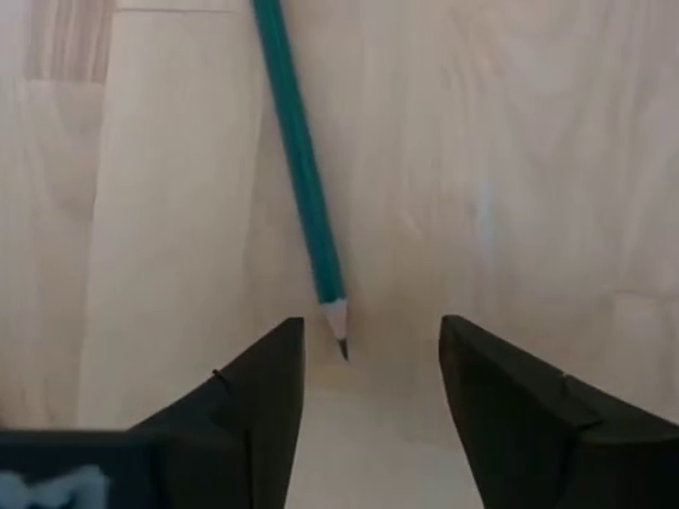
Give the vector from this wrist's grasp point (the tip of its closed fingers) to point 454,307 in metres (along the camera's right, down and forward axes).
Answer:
(0.021, -0.006, 0.006)

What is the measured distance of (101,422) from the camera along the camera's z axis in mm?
128

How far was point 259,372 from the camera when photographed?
0.073m

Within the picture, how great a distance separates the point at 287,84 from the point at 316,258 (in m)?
0.046

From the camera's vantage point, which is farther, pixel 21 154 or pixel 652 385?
pixel 21 154

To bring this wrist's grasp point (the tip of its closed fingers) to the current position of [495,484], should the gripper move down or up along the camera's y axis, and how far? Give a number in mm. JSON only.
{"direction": "down", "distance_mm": 20}

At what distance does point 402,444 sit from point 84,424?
91 millimetres

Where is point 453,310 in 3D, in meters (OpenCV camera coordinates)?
(0.028, 0.014, 0.115)

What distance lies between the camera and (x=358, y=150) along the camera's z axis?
0.118 meters

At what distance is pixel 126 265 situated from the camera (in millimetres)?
127

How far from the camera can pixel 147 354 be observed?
0.126 m

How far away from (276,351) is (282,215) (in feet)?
0.155

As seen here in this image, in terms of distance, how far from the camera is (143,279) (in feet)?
0.414

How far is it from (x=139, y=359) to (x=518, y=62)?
127 mm

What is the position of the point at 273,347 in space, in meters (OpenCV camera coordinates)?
(-0.012, 0.017, 0.084)

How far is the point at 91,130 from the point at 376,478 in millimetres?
124

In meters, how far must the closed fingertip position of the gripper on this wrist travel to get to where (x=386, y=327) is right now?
0.009

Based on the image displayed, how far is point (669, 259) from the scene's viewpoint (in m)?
0.109

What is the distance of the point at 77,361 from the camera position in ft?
0.423

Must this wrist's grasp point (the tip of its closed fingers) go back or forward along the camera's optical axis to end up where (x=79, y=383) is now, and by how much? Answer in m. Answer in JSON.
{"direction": "forward", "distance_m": 0.020}

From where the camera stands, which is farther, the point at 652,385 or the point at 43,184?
the point at 43,184

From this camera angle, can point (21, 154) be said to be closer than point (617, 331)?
No

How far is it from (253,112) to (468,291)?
0.240ft

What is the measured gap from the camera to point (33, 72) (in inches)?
5.13

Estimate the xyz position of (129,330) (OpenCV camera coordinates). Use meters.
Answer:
(-0.059, 0.021, 0.127)
